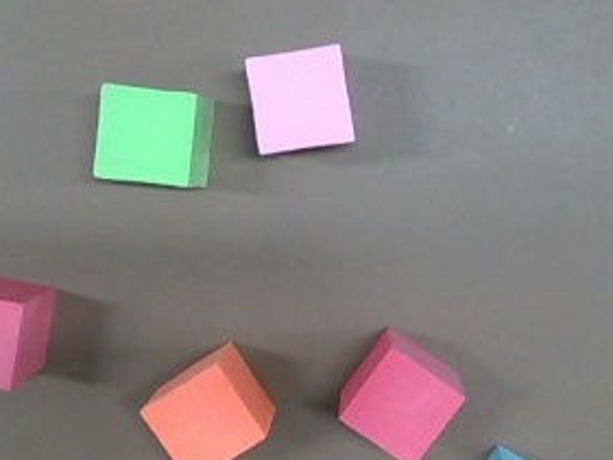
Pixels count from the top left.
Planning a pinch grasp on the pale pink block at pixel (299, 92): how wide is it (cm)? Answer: 5.8 cm
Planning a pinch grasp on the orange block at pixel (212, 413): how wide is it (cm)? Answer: 7.2 cm
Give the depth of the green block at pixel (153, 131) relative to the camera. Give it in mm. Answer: 515 mm
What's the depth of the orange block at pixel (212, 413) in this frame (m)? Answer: 0.541 m
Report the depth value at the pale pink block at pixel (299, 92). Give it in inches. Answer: 20.1 in
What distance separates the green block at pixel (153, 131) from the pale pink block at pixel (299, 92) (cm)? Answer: 9.2 cm
